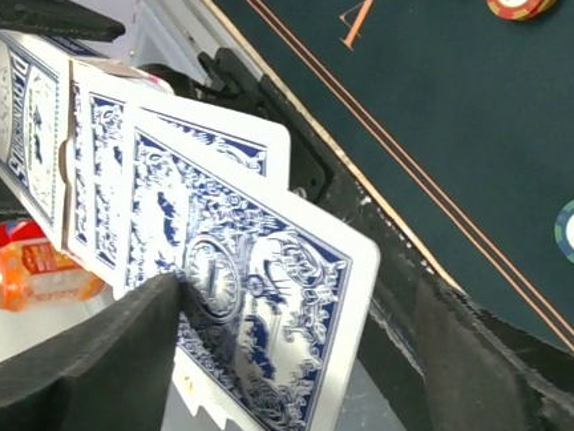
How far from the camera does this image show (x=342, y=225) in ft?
0.357

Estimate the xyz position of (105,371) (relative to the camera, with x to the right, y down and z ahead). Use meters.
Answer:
(-0.029, 0.025, 0.091)

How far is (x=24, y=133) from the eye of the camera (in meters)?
0.208

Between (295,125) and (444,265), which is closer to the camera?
(444,265)

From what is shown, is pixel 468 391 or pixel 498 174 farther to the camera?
pixel 498 174

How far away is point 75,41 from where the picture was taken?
0.196 m

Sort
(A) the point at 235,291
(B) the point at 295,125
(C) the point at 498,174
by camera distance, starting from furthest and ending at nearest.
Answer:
(B) the point at 295,125 → (C) the point at 498,174 → (A) the point at 235,291

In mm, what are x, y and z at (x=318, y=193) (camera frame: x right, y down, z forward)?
(27, -19, 490)

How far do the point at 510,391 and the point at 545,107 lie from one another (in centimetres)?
29.3

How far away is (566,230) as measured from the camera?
0.322m

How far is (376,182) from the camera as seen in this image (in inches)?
17.51

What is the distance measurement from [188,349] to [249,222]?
1.72 inches

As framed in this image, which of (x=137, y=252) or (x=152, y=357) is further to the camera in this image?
(x=137, y=252)

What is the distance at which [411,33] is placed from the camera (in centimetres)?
40.4

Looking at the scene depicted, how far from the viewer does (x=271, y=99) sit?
53.4 centimetres

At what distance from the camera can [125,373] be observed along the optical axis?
10.1 cm

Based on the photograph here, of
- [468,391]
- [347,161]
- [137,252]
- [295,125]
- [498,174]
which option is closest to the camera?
[468,391]

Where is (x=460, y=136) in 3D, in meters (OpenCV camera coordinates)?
(0.116, -0.053, 0.382)

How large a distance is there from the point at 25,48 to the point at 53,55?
24mm

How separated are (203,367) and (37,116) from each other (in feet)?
0.351

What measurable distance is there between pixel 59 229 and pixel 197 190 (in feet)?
0.265

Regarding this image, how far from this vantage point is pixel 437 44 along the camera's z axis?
389mm

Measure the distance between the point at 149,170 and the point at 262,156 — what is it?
1.76 inches
